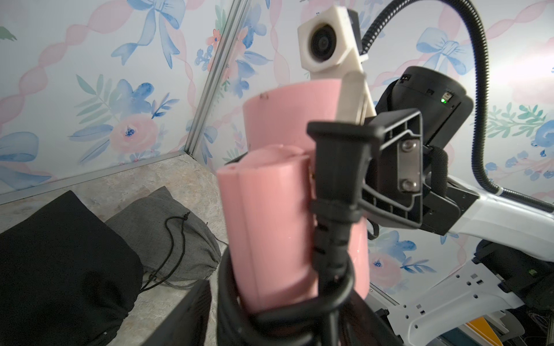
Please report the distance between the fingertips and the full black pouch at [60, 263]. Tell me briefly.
12.4in from the fingertips.

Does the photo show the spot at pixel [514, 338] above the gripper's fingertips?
No.

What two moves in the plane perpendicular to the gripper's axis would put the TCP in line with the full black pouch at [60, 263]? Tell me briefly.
Move the gripper 10.7in left and 4.6in down.

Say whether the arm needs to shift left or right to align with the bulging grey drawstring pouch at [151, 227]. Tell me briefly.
Left, that's it.

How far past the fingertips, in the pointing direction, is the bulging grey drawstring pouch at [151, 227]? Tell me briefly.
Roughly 9.3in ahead of the tips.

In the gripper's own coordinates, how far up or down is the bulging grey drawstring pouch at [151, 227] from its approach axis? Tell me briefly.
The gripper should go 6.6in down.

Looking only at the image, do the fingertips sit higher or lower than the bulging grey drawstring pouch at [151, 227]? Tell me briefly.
The fingertips are lower in the image.

